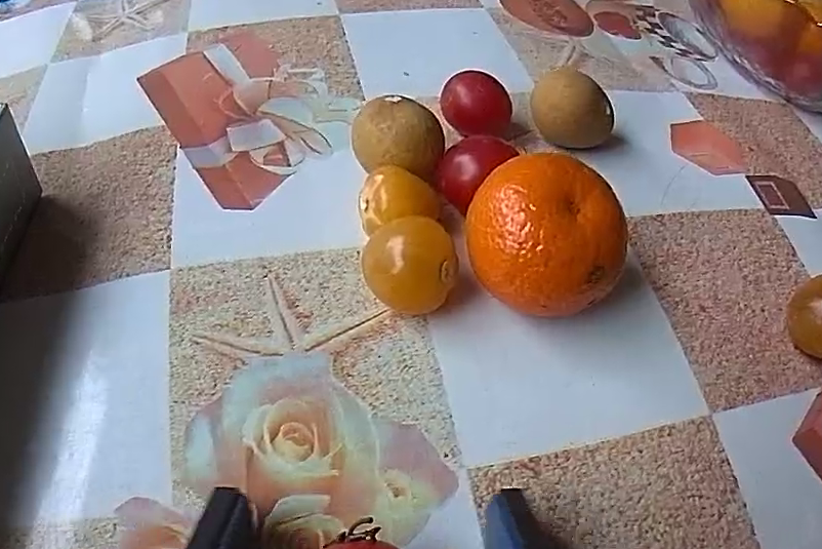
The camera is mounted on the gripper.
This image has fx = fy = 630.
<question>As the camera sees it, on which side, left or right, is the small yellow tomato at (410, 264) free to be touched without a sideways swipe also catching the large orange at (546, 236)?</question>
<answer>left</answer>
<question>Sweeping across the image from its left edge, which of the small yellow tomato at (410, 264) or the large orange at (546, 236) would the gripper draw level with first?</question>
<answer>the small yellow tomato</answer>
